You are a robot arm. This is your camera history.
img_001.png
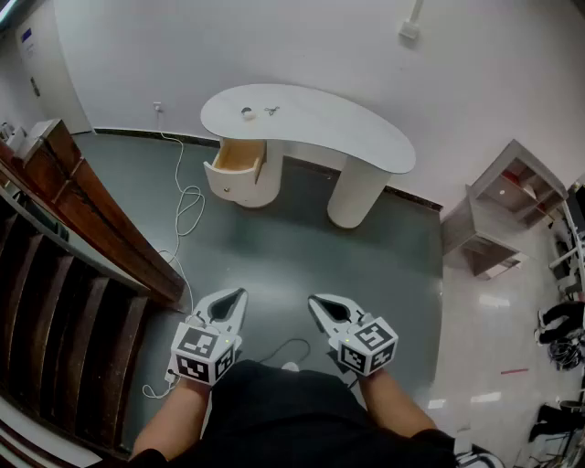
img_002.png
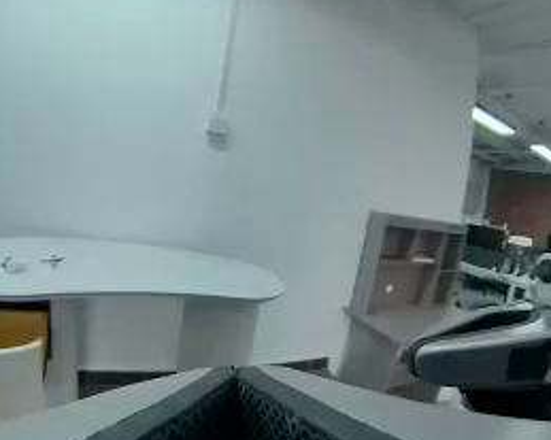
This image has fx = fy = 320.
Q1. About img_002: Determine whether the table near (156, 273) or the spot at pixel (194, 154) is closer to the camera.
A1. the table near (156, 273)

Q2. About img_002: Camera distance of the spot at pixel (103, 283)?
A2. About 0.87 m.

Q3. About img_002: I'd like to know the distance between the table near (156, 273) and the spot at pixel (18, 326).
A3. That's roughly 0.48 m.

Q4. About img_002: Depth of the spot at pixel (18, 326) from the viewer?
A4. About 0.76 m from the camera.

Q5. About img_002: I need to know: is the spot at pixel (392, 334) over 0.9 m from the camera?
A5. yes

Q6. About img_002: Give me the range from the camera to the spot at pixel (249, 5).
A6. 1.40 m, roughly.

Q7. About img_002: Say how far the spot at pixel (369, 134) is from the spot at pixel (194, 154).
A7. About 1.04 m.

